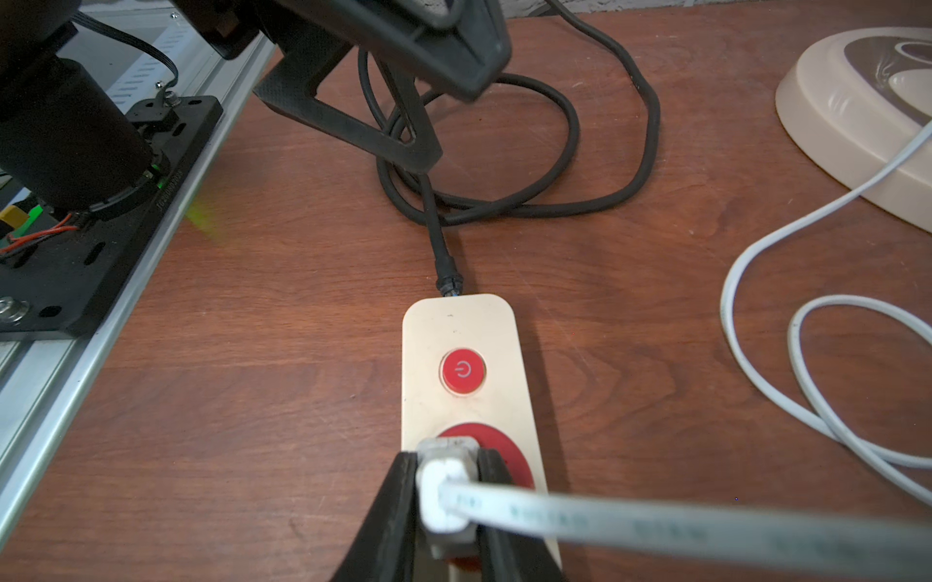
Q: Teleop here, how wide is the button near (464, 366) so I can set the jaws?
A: 1.6 centimetres
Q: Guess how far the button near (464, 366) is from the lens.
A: 11.7 centimetres
